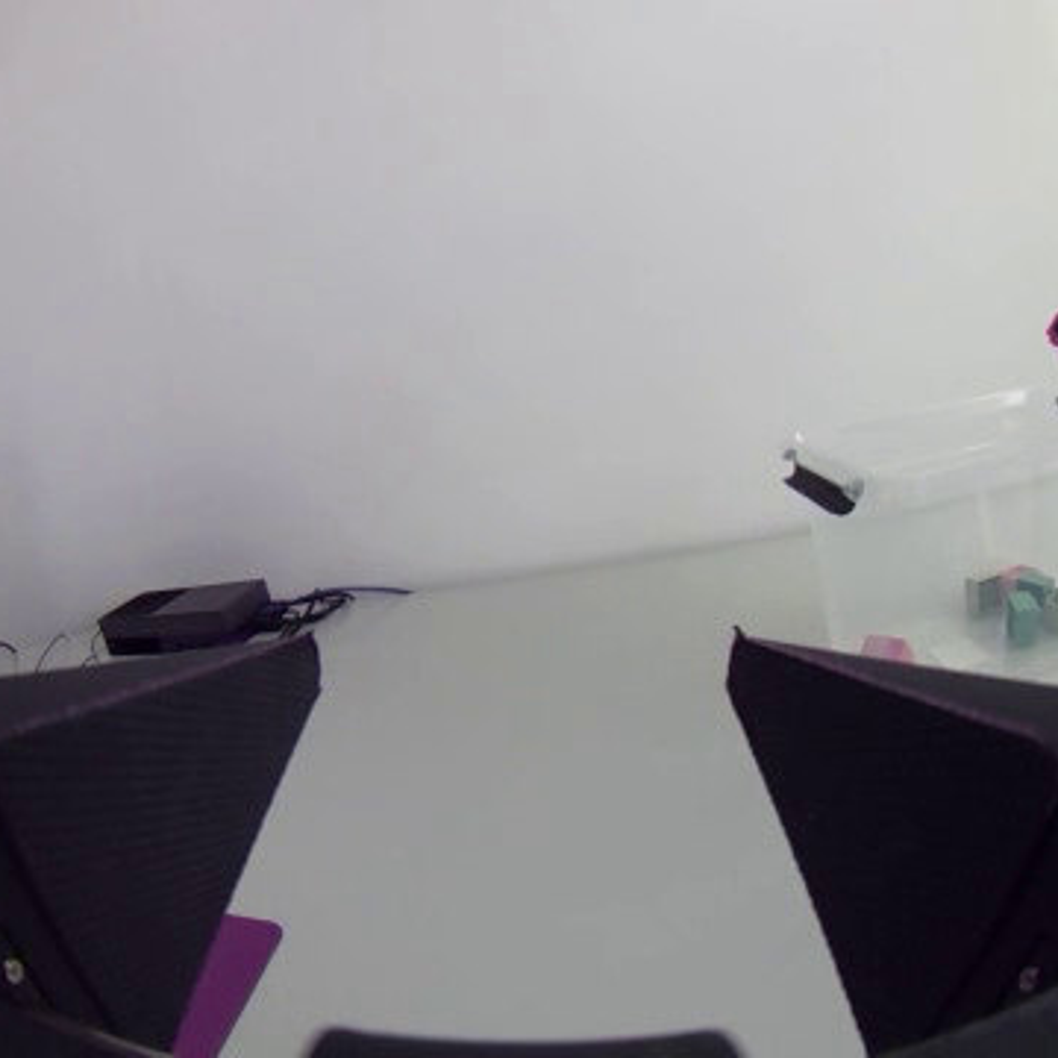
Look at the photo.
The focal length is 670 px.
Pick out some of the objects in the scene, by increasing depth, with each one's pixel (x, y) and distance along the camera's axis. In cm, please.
purple flat object: [242, 950]; 27.9 cm
teal block: [1021, 609]; 35.6 cm

